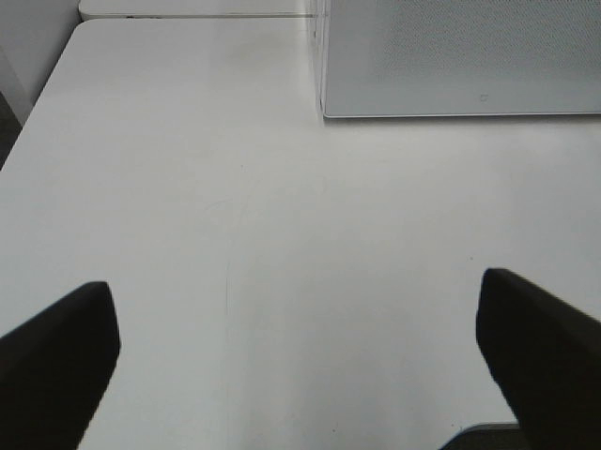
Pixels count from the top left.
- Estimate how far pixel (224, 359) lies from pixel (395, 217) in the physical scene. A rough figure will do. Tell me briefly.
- About 21 cm.
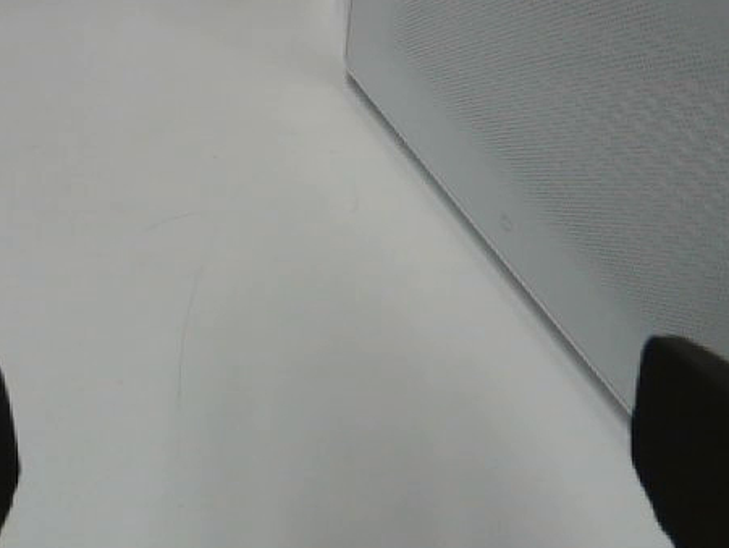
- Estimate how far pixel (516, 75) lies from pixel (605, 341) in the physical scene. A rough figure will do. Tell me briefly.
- About 14 cm.
